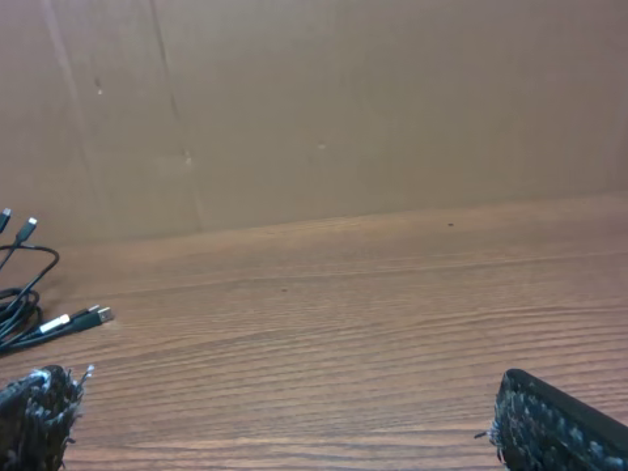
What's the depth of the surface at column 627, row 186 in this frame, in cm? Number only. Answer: 61.1
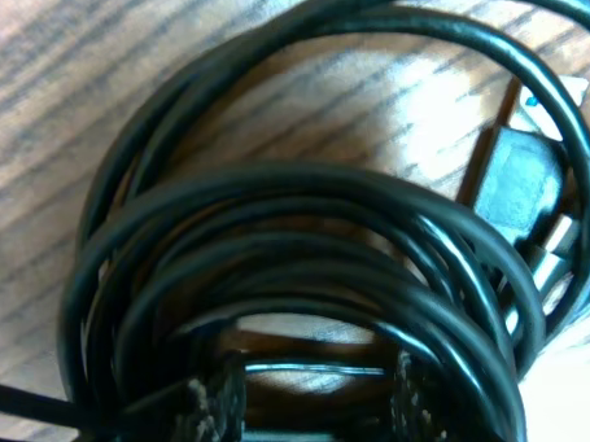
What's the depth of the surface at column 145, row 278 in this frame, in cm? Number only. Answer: 9.0
